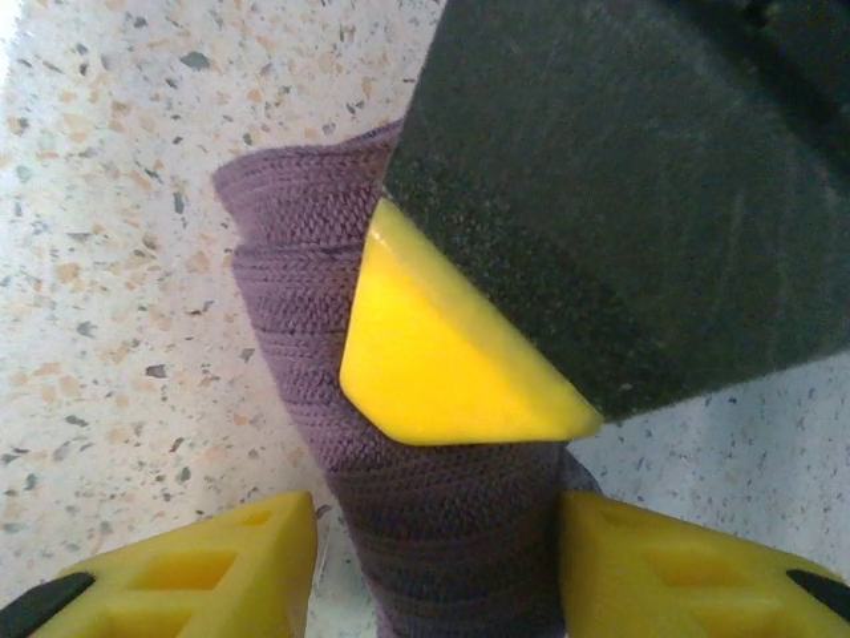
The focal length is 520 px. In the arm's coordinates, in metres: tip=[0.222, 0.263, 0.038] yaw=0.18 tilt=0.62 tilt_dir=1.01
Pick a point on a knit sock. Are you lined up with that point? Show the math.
Knit sock: pixel (453, 524)
Going straight down, the gripper lands at: (434, 517)
Gap right in the picture ≈ 0.000 m
Gap up in the picture ≈ 0.003 m
Picture right, in the arm's axes = (cos(yaw), sin(yaw)) = (cos(0.18), sin(0.18)) = (0.984, 0.179)
Picture up, in the arm's axes = (-sin(yaw), cos(yaw)) = (-0.179, 0.984)
Move = gap right × picture right + gap up × picture up = 0.000 × (0.984, 0.179) + 0.003 × (-0.179, 0.984) = (-0.001, 0.003) m
New position = tip + move = (0.222, 0.263) + (-0.001, 0.003) = (0.221, 0.266) m
Length of the move = √((-0.001)² + 0.003²) = 0.003 m
Lined up (within 0.02 m)? 0.003 < 0.02, so yes
